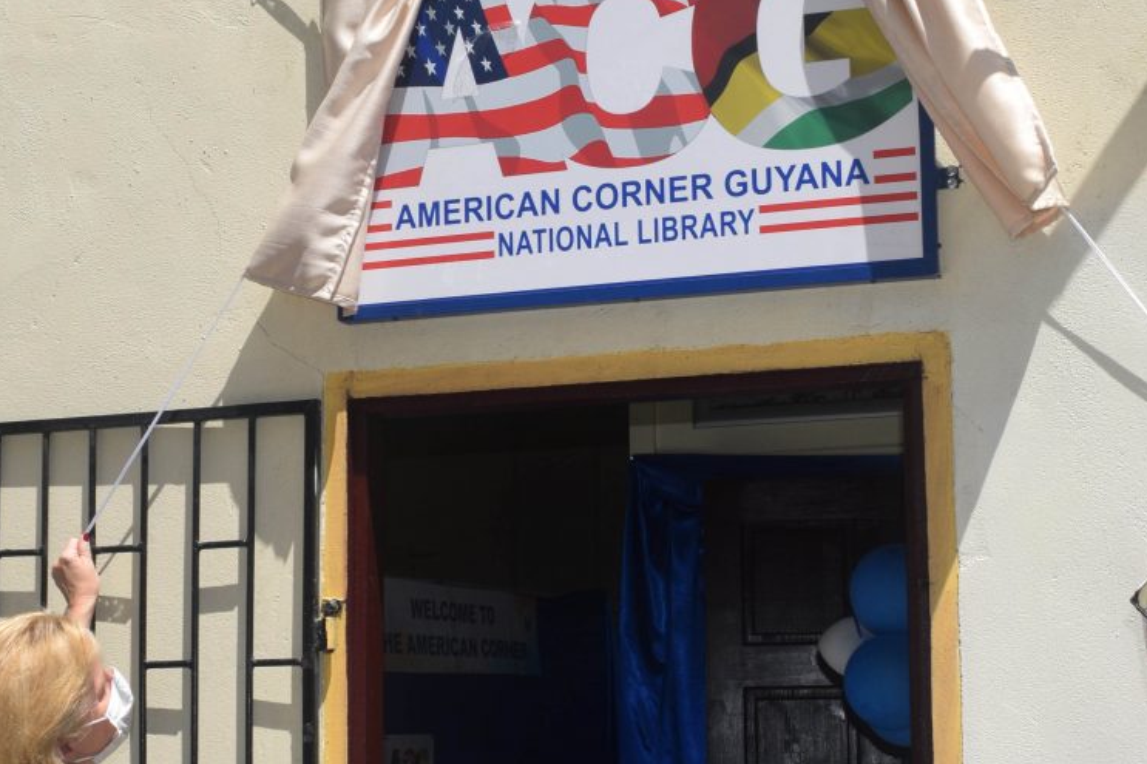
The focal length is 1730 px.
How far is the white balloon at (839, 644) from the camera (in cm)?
501.2
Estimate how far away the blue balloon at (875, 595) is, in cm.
453.9
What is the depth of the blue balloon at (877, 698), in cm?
456.8
